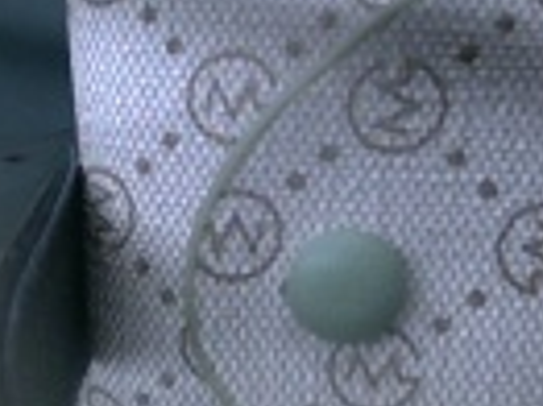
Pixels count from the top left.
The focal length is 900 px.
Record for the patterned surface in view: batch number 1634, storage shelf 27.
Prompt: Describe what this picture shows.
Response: A blurry close-up shows a pale textured surface printed with circled zigzag marks and small dark dots, with a smooth round green object and a thin curved greenish line on it, and a dark teal shape at the left edge.

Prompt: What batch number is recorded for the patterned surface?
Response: The recorded batch number is 1634.

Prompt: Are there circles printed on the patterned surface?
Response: Yes, there are circles printed on it.

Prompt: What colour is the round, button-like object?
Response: The round object is a muted green.

Prompt: Given point <10, 101> and point <143, 250>, return the one farther from the camera.
Response: point <10, 101>

